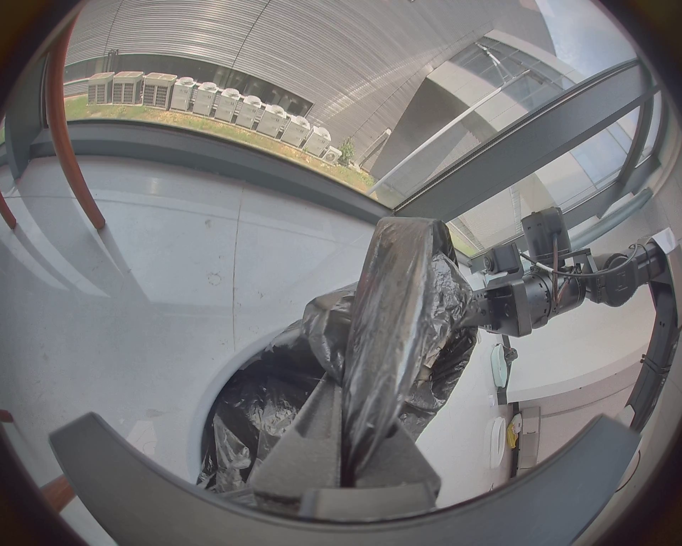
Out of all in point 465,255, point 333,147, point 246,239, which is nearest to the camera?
point 246,239

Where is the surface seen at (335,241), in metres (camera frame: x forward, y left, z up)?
(0.587, 0.020, 0.100)

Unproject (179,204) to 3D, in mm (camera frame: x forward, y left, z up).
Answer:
(317, 362, 154)

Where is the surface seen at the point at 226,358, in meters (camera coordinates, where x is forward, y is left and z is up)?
(0.285, 0.210, -0.156)

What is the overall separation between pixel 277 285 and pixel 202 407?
0.945 ft

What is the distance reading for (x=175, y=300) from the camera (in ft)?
0.862

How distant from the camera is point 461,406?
741 millimetres

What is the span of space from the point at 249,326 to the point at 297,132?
53.3cm

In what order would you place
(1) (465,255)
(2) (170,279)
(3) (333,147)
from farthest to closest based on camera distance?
(1) (465,255), (3) (333,147), (2) (170,279)

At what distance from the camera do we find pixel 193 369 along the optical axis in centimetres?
24.2

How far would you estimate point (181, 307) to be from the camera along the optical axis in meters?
0.266

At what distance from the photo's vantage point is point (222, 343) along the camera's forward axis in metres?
0.292

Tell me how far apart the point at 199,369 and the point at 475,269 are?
89.64 inches

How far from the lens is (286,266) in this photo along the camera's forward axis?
44.3cm

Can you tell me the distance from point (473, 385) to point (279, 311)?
1.278m

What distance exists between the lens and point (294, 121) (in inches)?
16.70

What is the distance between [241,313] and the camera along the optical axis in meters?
0.335

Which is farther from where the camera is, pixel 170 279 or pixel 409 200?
pixel 409 200

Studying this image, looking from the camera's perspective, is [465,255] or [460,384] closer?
[460,384]

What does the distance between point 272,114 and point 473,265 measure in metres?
2.133

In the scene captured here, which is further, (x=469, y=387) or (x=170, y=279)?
(x=469, y=387)

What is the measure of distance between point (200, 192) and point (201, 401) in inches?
17.50

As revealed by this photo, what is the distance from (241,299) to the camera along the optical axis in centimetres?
34.6
